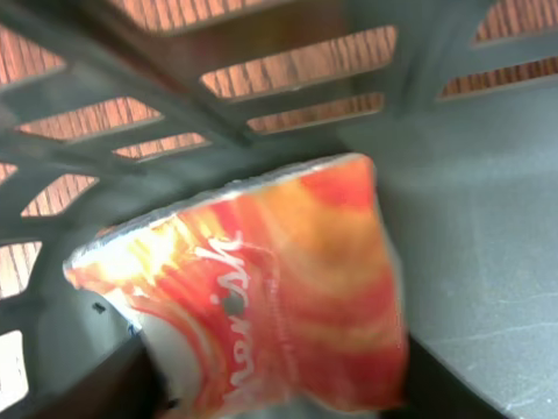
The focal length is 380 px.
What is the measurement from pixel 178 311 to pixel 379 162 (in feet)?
0.221

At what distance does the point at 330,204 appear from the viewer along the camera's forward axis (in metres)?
0.070

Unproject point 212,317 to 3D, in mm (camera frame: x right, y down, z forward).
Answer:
(-13, 21, 74)

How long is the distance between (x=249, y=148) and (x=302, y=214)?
4.6 cm

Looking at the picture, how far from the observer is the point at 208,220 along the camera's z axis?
0.071 m

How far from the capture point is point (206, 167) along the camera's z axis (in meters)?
0.112

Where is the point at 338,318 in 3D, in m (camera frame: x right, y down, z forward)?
(0.011, 0.021, 0.072)

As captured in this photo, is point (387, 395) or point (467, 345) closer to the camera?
point (387, 395)

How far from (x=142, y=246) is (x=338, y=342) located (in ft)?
0.139

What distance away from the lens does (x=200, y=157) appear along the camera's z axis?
11.2 centimetres

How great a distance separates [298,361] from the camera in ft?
0.239

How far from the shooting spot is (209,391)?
0.244ft

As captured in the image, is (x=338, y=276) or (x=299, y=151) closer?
(x=338, y=276)

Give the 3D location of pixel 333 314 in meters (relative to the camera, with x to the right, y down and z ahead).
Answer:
(0.010, 0.020, 0.072)

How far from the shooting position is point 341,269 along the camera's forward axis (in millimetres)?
71

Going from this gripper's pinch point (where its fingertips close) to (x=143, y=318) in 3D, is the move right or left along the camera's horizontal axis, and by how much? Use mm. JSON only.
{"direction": "left", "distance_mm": 22}

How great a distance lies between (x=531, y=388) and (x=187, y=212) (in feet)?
0.344

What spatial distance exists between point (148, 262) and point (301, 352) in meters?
0.035

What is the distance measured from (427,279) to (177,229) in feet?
0.239

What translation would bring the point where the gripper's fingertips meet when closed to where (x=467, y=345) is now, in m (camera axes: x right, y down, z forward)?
(0.058, 0.004, 0.012)

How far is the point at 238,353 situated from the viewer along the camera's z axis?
74 mm

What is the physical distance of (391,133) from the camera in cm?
10.7

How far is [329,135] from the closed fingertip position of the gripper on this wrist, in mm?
60
